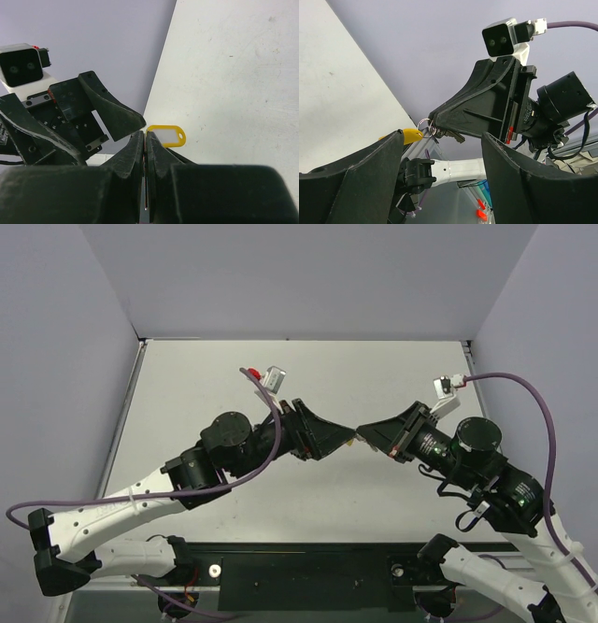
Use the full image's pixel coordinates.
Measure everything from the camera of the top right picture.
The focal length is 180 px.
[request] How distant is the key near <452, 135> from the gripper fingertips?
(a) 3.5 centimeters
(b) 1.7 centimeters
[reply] a
